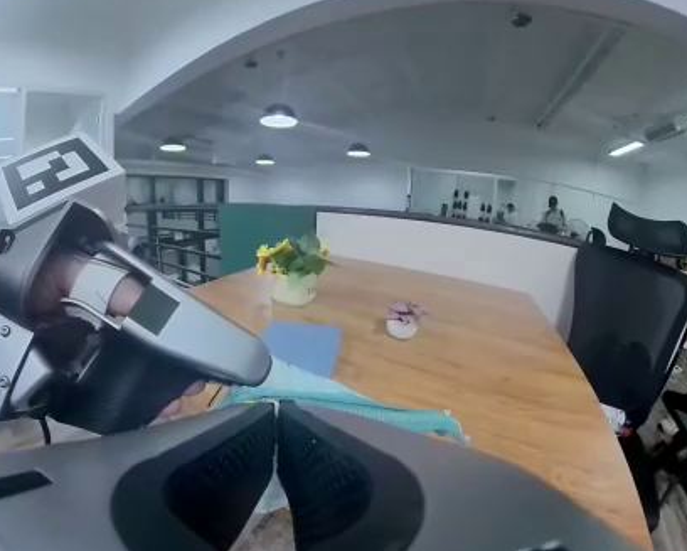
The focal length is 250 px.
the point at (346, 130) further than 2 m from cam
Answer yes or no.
yes
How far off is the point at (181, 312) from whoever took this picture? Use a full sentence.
From the lens, the point at (181, 312) is about 0.10 m away.
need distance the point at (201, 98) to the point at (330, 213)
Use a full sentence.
The point at (201, 98) and the point at (330, 213) sit about 4.16 m from each other.
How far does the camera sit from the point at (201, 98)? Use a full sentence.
From the lens, the point at (201, 98) is about 3.35 m away.
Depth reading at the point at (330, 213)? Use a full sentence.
The point at (330, 213) sits 1.18 m from the camera.
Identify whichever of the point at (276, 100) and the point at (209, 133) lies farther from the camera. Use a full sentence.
Between the point at (276, 100) and the point at (209, 133), the object deeper in the scene is the point at (209, 133).
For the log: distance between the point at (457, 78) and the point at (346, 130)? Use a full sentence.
The real-world distance between the point at (457, 78) and the point at (346, 130) is approximately 2.55 m.
